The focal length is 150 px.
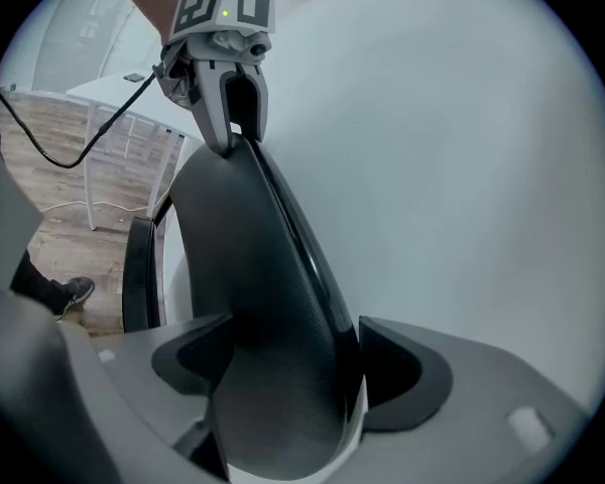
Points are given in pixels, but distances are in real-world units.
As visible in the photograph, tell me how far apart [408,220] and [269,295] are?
0.12m

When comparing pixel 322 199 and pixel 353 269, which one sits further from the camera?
pixel 322 199

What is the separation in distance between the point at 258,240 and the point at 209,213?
0.07 meters

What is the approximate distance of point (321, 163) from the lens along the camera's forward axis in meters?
0.16

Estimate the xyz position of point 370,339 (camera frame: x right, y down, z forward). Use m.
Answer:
(0.039, 0.054, 0.074)

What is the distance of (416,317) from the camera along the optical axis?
91 millimetres

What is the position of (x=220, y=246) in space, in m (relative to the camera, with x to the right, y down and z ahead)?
(-0.071, 0.004, 0.121)

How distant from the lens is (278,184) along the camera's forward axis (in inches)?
4.43

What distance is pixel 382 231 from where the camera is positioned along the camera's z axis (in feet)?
0.38

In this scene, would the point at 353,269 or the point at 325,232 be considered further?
the point at 325,232

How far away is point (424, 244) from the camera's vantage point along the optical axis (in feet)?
0.31

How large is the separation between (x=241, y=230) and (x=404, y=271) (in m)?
0.13

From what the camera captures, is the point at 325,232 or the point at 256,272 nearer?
the point at 256,272

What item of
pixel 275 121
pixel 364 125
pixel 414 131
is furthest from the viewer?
pixel 275 121

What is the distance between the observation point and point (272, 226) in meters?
0.10

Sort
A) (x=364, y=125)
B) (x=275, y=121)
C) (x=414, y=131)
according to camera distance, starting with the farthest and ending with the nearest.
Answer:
(x=275, y=121) > (x=364, y=125) > (x=414, y=131)

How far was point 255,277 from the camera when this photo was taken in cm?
10.5

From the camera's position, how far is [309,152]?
0.17 meters

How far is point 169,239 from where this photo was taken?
64.2 cm

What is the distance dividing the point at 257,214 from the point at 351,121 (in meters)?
0.14

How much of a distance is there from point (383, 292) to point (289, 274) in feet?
0.24

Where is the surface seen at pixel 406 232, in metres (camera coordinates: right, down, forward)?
(0.079, -0.007, 0.104)

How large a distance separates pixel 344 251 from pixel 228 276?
100 mm
